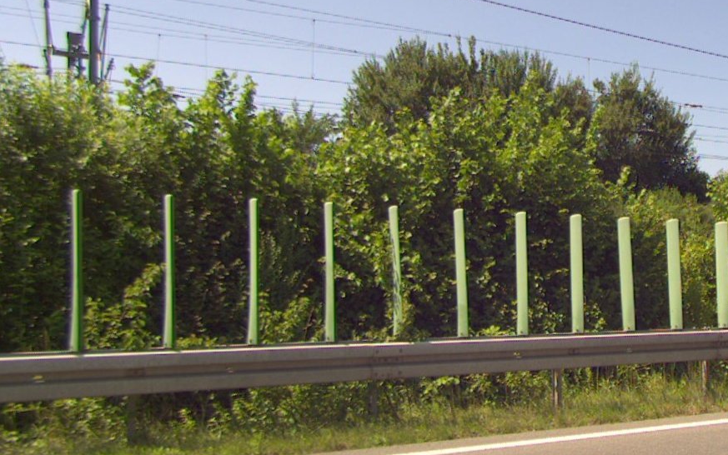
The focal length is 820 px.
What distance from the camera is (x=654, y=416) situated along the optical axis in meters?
7.27

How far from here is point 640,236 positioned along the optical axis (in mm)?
11893

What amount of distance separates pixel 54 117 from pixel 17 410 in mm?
3120

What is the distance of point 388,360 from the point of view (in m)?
7.35

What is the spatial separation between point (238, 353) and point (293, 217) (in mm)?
3855

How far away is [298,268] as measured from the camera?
10.3 metres

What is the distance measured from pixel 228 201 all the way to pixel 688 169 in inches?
1763

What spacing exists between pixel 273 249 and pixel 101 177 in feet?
6.44

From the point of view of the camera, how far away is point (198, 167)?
408 inches

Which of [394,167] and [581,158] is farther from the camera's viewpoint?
[394,167]

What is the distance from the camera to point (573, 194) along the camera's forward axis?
440 inches

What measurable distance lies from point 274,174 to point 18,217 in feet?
9.65

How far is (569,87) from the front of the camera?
4854 cm

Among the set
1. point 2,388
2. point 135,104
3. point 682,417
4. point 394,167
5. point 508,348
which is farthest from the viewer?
point 394,167

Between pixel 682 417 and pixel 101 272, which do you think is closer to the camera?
pixel 682 417

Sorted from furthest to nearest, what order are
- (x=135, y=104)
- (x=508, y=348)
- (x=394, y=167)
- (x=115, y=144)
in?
(x=394, y=167) → (x=135, y=104) → (x=115, y=144) → (x=508, y=348)

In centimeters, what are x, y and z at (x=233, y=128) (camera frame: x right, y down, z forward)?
(-153, -115, 1056)

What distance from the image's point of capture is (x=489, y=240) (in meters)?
11.2

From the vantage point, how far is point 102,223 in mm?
10343

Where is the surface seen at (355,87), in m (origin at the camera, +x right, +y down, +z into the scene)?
(-0.28, -7.49, 46.90)

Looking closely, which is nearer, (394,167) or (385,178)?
(385,178)

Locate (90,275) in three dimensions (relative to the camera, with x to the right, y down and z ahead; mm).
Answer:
(-2771, 495, 9276)

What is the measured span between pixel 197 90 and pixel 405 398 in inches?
211
